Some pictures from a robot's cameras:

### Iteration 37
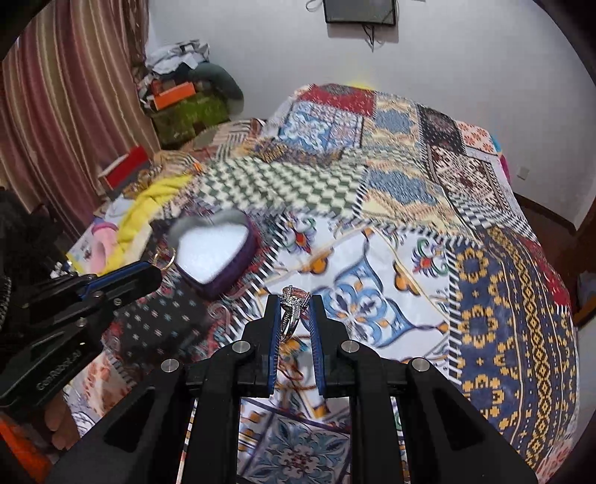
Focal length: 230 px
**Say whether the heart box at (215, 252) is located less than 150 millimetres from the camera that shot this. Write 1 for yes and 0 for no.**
0

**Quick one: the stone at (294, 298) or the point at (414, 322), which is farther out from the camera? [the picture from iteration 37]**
the point at (414, 322)

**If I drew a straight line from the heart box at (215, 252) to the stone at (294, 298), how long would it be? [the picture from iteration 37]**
approximately 138 millimetres


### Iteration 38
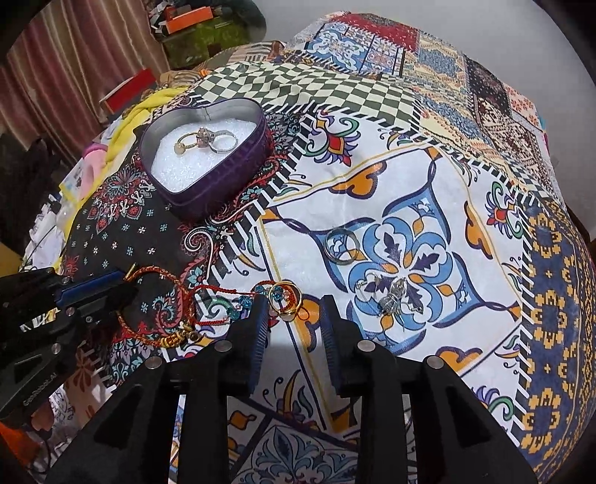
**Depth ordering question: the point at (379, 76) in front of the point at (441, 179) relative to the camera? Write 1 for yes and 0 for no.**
0


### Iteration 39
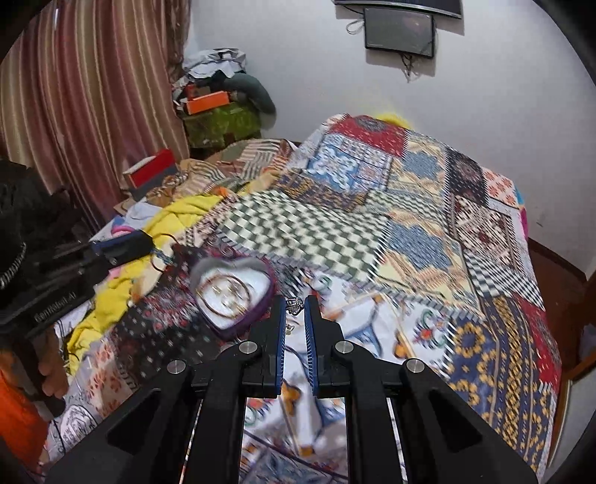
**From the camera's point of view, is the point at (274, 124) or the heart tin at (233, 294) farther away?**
the point at (274, 124)


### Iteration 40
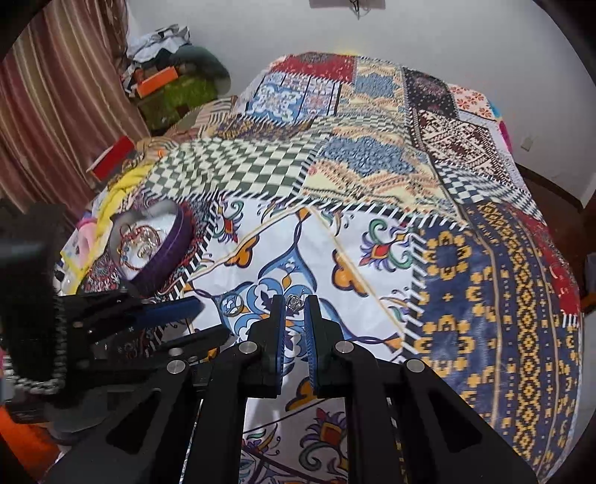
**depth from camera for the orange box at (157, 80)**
approximately 974 millimetres

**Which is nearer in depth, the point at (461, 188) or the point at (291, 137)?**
the point at (461, 188)

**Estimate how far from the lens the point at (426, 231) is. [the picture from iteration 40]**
approximately 169 millimetres

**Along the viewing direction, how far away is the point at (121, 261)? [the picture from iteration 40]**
approximately 197 millimetres

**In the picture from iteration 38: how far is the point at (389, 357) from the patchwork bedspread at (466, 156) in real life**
approximately 166 millimetres

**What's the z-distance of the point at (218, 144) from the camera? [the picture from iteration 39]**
approximately 1446 millimetres

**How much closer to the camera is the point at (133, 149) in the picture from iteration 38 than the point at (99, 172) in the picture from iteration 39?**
910 millimetres

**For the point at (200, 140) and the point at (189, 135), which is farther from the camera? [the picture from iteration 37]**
the point at (189, 135)

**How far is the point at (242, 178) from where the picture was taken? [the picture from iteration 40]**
approximately 235 millimetres

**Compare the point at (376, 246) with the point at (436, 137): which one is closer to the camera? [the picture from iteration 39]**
the point at (376, 246)

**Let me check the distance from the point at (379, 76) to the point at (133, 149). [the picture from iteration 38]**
approximately 424 millimetres

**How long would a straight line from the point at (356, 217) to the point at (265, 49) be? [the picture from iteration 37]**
approximately 1537 millimetres

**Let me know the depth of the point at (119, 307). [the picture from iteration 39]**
approximately 389 millimetres

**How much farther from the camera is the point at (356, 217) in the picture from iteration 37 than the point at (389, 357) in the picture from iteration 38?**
183 millimetres

